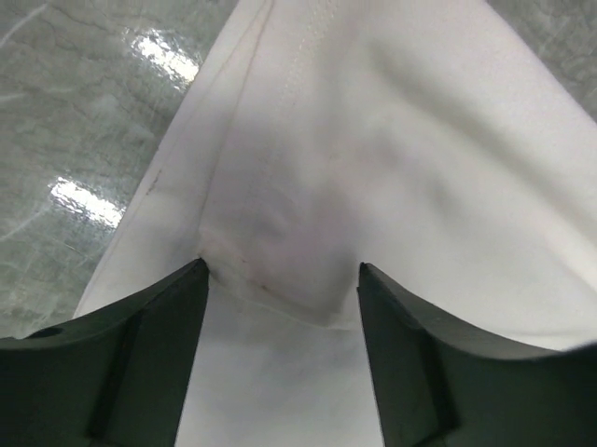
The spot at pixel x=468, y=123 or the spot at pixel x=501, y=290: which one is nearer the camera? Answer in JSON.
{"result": "spot at pixel x=468, y=123"}
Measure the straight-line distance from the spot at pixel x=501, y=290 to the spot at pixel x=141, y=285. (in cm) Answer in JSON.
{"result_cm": 18.1}
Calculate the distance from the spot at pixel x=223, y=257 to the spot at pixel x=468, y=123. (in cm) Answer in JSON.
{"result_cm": 12.4}
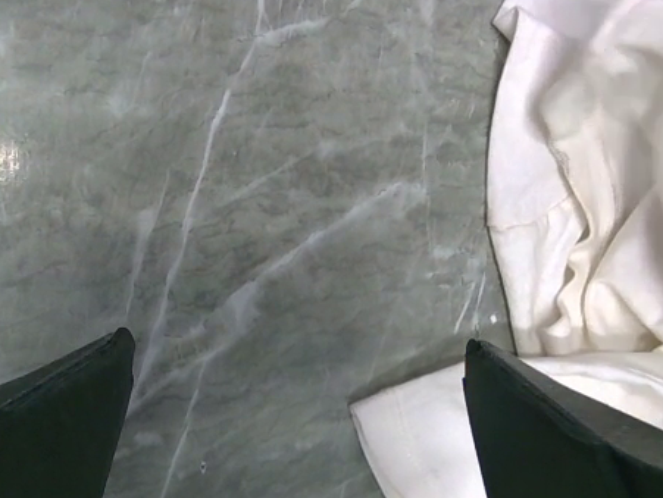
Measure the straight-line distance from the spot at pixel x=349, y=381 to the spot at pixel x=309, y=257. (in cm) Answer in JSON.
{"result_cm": 5.3}
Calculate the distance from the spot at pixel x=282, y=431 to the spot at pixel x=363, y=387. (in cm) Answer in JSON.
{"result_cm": 3.8}
